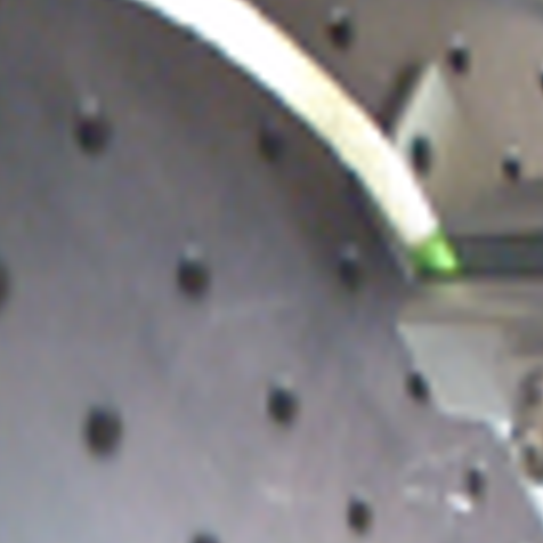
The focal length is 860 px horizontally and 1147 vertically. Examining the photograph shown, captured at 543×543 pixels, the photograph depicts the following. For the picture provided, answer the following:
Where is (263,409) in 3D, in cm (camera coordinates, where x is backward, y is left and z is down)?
(-14.6, 0.1, 1.8)

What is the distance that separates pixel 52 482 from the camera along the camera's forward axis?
0.122 metres

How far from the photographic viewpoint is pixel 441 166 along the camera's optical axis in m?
0.172

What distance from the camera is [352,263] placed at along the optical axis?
0.163 m

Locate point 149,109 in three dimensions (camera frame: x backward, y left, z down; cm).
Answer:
(-13.6, 1.9, -1.9)

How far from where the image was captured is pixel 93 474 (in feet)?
0.413

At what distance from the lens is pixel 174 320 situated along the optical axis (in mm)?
136

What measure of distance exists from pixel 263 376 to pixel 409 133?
0.048 metres

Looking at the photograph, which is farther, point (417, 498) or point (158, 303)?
point (417, 498)

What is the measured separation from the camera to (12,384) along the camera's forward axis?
11.9cm

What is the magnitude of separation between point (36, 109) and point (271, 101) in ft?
0.144

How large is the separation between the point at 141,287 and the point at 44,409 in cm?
2.2

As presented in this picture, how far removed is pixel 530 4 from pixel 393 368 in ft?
0.271

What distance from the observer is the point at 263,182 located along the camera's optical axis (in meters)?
0.149

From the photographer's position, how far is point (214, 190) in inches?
5.62

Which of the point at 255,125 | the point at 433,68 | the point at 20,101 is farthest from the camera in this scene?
the point at 433,68

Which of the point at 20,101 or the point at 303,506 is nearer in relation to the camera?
the point at 20,101

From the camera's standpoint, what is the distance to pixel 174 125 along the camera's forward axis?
0.454 feet

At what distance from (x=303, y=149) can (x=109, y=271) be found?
4.2cm

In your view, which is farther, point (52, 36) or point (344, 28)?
point (344, 28)

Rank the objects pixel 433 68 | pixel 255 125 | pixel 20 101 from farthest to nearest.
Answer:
pixel 433 68 → pixel 255 125 → pixel 20 101

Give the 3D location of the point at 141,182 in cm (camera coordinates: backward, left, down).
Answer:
(-13.4, 2.0, -1.1)

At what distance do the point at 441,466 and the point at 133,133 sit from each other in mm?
83
